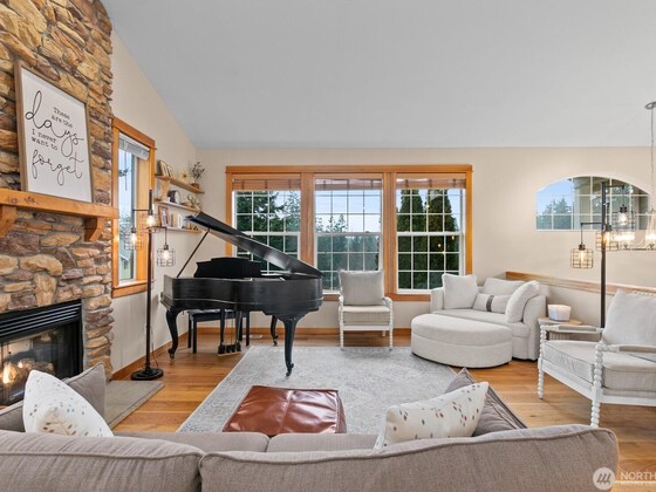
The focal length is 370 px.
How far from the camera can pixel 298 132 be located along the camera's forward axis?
5022mm

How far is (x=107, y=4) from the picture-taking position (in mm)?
3213

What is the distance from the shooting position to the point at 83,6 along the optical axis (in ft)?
9.71

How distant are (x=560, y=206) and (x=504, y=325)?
7.55 feet

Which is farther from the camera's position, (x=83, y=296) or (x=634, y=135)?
(x=634, y=135)

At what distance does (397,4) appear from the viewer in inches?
126

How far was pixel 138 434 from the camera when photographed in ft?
4.81

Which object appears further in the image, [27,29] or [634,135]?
[634,135]

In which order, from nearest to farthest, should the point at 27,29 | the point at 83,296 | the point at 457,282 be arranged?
the point at 27,29 → the point at 83,296 → the point at 457,282

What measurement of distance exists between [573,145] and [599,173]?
562mm

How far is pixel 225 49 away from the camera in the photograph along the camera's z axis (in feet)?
12.1

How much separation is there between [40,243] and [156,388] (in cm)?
149

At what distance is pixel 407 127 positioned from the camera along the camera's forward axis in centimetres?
487

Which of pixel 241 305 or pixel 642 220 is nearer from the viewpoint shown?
pixel 241 305

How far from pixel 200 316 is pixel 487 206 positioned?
4097 millimetres

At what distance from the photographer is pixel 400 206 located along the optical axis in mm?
5455

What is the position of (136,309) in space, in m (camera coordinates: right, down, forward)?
(-1.95, 0.65, 3.79)

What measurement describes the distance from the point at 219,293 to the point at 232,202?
2.26m

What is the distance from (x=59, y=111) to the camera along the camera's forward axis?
262 centimetres

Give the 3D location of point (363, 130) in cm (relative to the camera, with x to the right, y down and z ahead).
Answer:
(47, -152, 494)

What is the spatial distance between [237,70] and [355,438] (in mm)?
3764

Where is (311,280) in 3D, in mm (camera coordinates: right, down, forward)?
(-163, 330, 3582)

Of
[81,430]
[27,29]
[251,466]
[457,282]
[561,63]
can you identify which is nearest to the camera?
[251,466]
